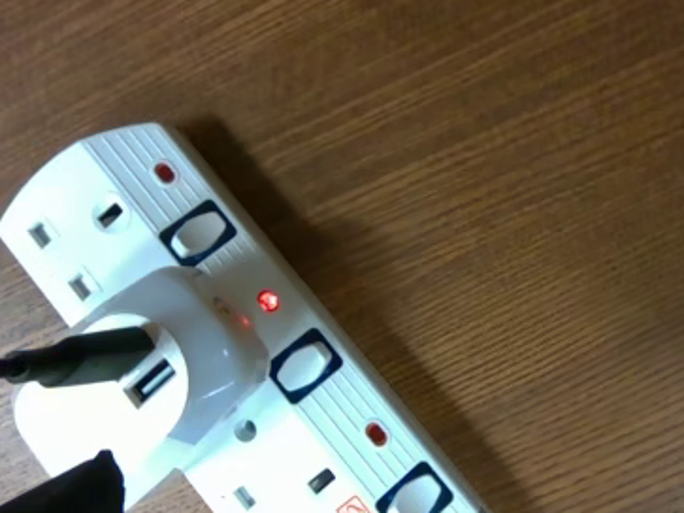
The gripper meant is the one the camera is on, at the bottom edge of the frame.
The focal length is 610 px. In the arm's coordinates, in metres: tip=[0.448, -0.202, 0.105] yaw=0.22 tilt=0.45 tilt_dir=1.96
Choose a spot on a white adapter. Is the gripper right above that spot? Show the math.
White adapter: at (257, 408)
Going straight down, the gripper lands at: (445, 374)
Gap right in the picture ≈ -0.057 m
Gap up in the picture ≈ -0.009 m
Picture right, in the arm's axes = (cos(yaw), sin(yaw)) = (cos(0.22), sin(0.22)) = (0.976, 0.218)
Picture up, in the arm's axes = (-sin(yaw), cos(yaw)) = (-0.218, 0.976)
Move = gap right * picture right + gap up * picture up = -0.057 * (0.976, 0.218) + (-0.009) * (-0.218, 0.976) = (-0.054, -0.021) m
New position = tip + move = (0.448, -0.202) + (-0.054, -0.021) = (0.394, -0.223) m
Length of the move = sqrt((-0.054)^2 + (-0.021)^2) = 0.058 m
Lined up (within 0.02 m)? 0.058 >= 0.02, so no
